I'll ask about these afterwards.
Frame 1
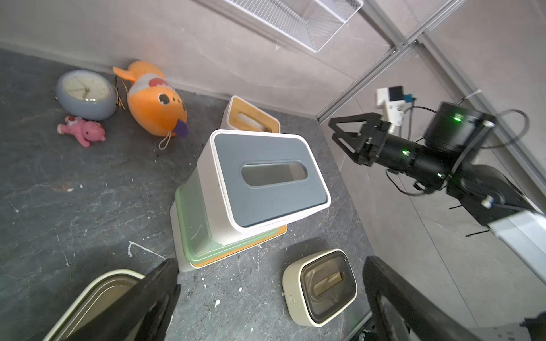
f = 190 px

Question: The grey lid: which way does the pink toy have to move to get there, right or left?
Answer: right

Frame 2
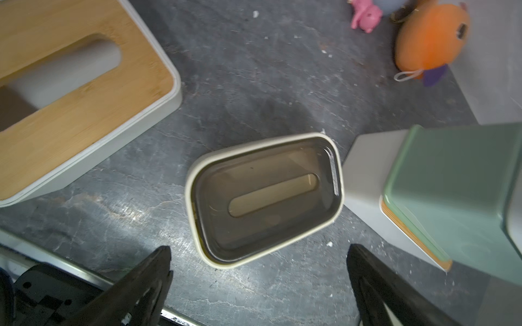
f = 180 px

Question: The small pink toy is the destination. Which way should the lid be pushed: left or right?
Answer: right

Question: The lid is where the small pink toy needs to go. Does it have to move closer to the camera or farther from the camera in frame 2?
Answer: closer

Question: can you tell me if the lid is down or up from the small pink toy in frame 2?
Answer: down

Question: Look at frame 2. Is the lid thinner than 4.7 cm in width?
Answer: no

